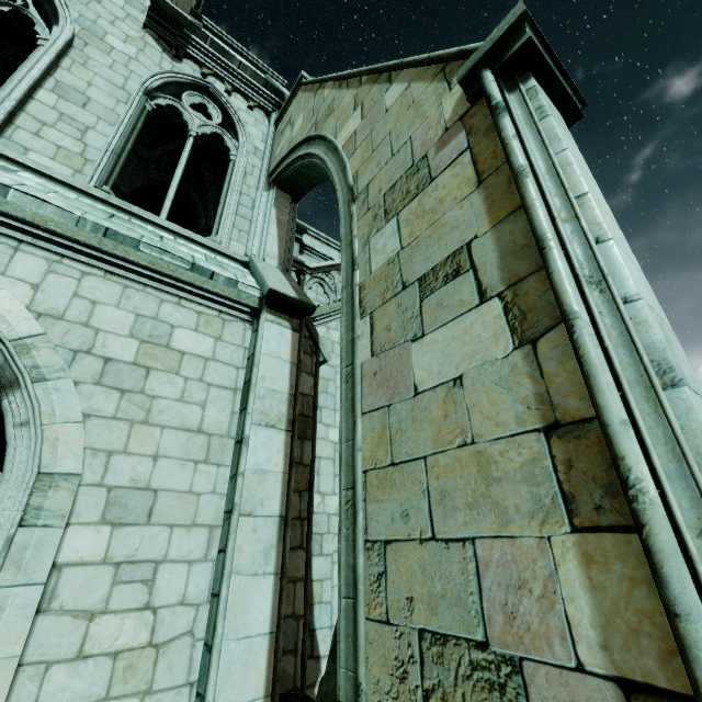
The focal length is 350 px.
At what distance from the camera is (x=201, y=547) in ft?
12.4

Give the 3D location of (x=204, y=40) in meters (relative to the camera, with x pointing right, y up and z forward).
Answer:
(-3.27, 6.94, 7.83)

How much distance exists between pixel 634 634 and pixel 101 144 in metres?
8.02

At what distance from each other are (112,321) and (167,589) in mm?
2946

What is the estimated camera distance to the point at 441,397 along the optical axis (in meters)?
2.07

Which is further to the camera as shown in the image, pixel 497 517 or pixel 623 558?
pixel 497 517

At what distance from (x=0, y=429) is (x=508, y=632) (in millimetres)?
14679

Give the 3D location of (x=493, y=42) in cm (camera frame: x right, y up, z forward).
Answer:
(99, 215, 245)

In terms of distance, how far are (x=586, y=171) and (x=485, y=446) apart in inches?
71.6

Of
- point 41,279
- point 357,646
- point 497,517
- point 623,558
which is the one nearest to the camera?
point 623,558

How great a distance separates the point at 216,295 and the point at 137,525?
9.57 feet

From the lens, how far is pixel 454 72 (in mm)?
2971

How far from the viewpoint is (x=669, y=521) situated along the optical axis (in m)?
1.16

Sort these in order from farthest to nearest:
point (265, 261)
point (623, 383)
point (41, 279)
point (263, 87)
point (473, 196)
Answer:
point (263, 87) → point (265, 261) → point (41, 279) → point (473, 196) → point (623, 383)

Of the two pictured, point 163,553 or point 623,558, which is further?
point 163,553

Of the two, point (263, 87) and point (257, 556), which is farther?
point (263, 87)

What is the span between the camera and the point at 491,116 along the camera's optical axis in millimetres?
2314

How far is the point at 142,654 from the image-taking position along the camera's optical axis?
319 cm

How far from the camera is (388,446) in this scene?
90.4 inches

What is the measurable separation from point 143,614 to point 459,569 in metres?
3.29

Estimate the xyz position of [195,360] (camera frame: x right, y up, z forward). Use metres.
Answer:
(-2.01, -0.12, 4.55)

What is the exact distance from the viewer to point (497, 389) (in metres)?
1.79

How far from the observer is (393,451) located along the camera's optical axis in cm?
225
